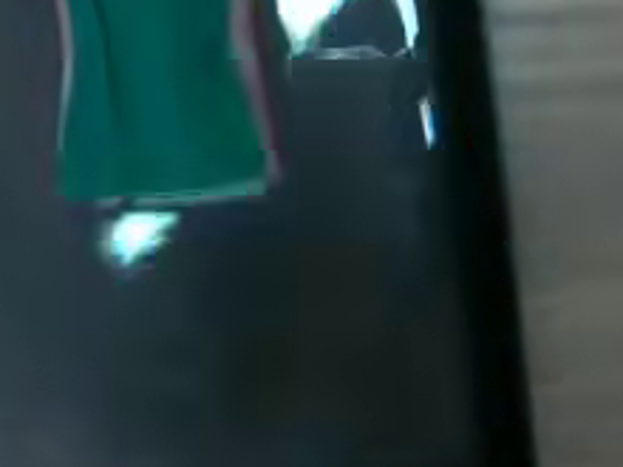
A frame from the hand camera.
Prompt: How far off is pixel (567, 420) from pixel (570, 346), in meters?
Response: 0.019 m

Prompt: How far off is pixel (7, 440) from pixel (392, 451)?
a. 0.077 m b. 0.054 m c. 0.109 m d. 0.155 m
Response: c

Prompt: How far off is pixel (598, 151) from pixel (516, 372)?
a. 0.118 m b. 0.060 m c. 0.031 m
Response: b

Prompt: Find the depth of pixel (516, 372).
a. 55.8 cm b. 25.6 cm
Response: b

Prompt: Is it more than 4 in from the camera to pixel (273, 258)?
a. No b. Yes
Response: b

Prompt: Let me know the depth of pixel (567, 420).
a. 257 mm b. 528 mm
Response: a

